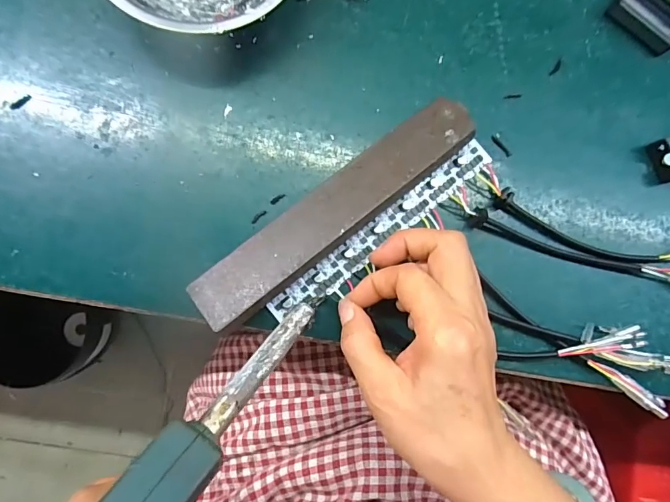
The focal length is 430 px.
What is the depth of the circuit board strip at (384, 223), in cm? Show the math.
Endpoints: (277, 319), (487, 152)
Physical size ~ 17.2 cm
Size in the image = sqrt((487 - 277)**2 + (319 - 152)**2) = 268 px
Distance from the camera = focal length * physical size / size in the image = 430 * 17.2 / 268 = 27.6 cm
